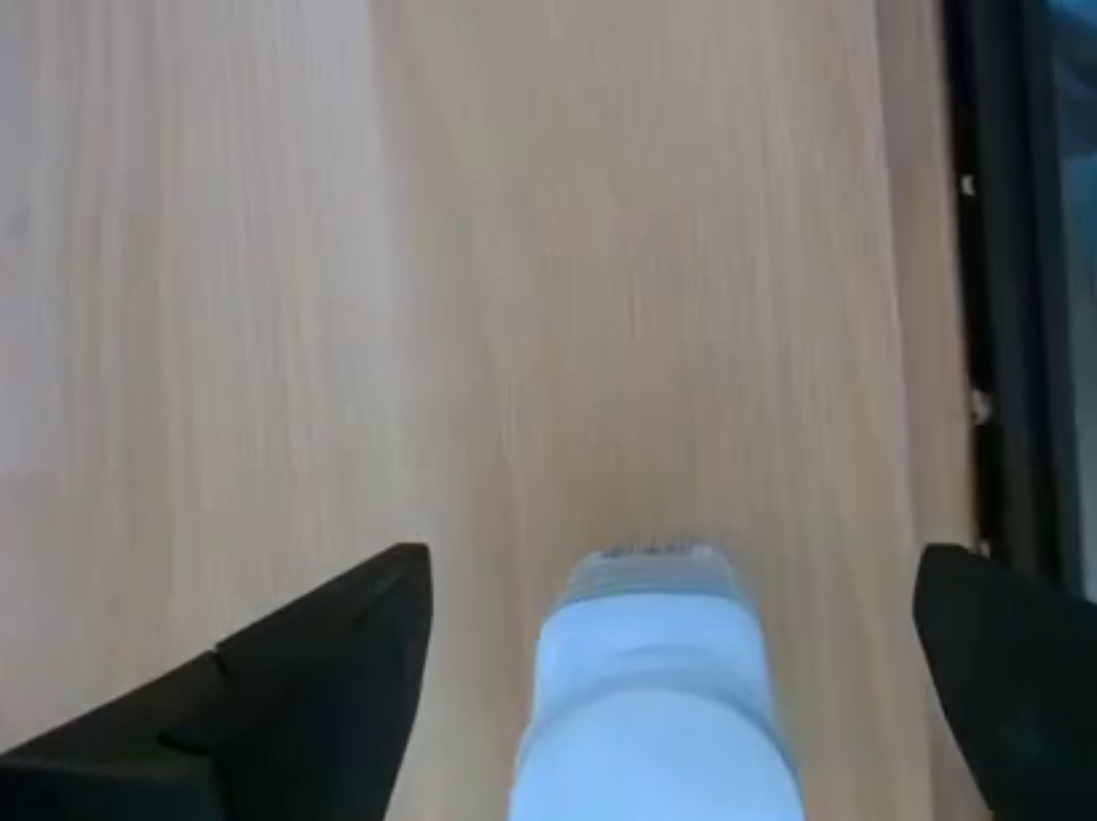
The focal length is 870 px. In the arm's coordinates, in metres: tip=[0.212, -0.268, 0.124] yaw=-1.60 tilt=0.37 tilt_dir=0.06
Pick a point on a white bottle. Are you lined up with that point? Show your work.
White bottle: pixel (651, 774)
Going straight down, the gripper lands at: (655, 547)
Offset right in the picture ≈ -0.002 m
Offset up in the picture ≈ -0.024 m
Picture right, in the arm's axes = (cos(yaw), sin(yaw)) = (cos(-1.60), sin(-1.60)) = (-0.029, -1.000)
Picture up, in the arm's axes = (-sin(yaw), cos(yaw)) = (1.000, -0.029)
Move = offset right × picture right + offset up × picture up = -0.002 × (-0.029, -1.000) + (-0.024) × (1.000, -0.029) = (-0.024, 0.003) m
Goal = tip + move = (0.212, -0.268) + (-0.024, 0.003) = (0.188, -0.265) m
Length of the move = √((-0.024)² + 0.003²) = 0.024 m
Lined up (within 0.02 m)? 0.024 ≥ 0.02, so no
